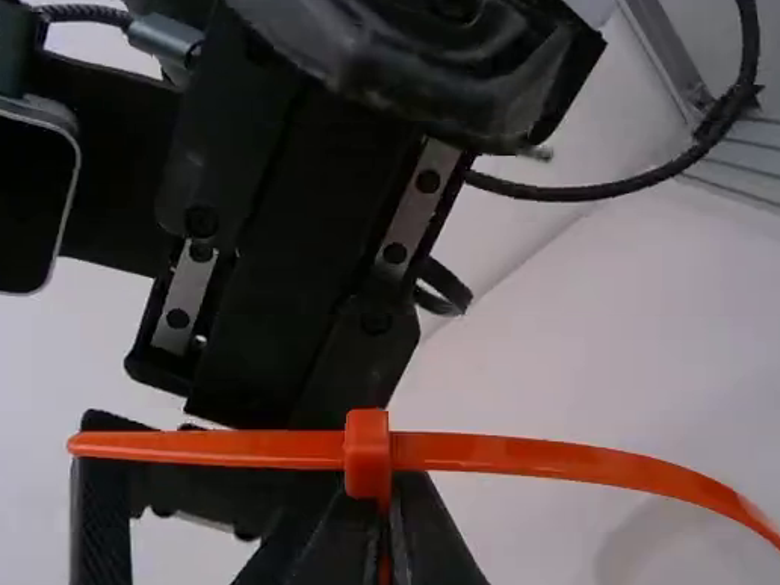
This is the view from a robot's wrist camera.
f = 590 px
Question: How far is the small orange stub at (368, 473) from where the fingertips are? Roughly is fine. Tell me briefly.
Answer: Around 2 centimeters to the small orange stub at (368, 473).

